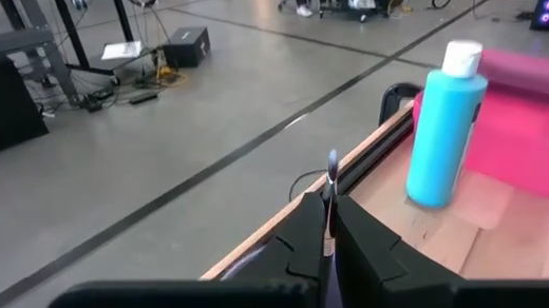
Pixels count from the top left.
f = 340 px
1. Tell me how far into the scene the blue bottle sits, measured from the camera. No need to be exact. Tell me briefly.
The camera sees the blue bottle at a depth of 28 cm.
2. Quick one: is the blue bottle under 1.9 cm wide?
Nope
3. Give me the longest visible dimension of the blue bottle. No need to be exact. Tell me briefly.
Physically, the blue bottle is about 17 cm in length.
